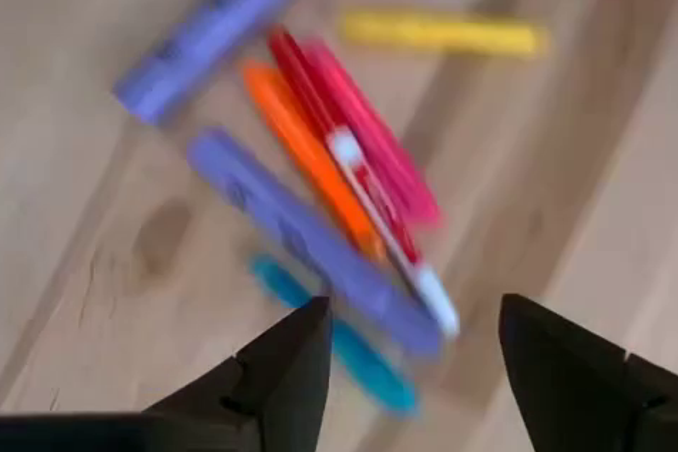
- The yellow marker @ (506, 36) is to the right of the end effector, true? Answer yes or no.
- Yes
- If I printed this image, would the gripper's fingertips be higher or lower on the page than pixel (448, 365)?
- The gripper's fingertips are higher in the image.
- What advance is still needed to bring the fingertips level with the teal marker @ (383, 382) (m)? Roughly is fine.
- To be level with the teal marker @ (383, 382), the gripper must still advance 0.06 meters.
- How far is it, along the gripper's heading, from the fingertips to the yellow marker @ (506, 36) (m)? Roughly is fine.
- In the gripper's forward direction, the gap from the tips to the yellow marker @ (506, 36) measures 0.11 meters.
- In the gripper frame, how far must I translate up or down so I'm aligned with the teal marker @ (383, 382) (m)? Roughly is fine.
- The TCP, moving up or down in the tool frame to center on the teal marker @ (383, 382), needs to go 0.06 meters down.
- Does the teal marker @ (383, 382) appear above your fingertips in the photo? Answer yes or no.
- No.
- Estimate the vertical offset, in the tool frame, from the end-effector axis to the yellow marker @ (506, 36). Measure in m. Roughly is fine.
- In the wrist camera image, the vertical offset of the yellow marker @ (506, 36) from the gripper's pointing line is 0.07 meters up.
